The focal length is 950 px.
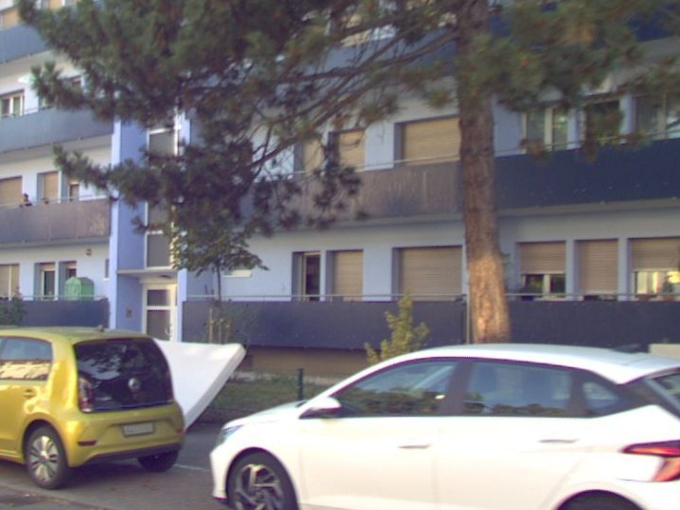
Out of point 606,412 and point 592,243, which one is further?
point 592,243

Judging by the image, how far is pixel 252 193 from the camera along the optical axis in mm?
15171

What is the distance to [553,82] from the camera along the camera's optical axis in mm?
9780

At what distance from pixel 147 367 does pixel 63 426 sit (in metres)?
1.10

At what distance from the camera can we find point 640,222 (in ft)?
62.1

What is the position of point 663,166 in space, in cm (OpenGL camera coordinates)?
(541, 145, -1764)

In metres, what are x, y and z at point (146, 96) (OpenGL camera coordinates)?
(-2.31, 1.84, -11.17)

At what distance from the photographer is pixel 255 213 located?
15383mm

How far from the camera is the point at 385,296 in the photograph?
71.1ft

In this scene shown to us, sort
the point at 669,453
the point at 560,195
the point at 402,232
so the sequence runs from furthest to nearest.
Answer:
the point at 402,232 > the point at 560,195 > the point at 669,453

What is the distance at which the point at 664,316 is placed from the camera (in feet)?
57.4

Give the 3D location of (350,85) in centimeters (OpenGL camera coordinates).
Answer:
(9, 242, -1425)

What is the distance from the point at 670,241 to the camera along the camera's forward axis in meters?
18.9

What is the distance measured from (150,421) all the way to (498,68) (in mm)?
4645

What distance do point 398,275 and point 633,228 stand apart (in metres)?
5.08

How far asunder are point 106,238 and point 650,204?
13.8m

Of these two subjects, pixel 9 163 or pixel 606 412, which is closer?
pixel 606 412

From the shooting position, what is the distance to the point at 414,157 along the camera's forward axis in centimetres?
2185

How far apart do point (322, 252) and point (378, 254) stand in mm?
1480

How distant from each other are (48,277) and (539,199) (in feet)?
52.5

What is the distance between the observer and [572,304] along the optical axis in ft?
63.9

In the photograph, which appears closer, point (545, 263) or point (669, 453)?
point (669, 453)

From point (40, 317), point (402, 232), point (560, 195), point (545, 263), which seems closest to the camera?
point (560, 195)
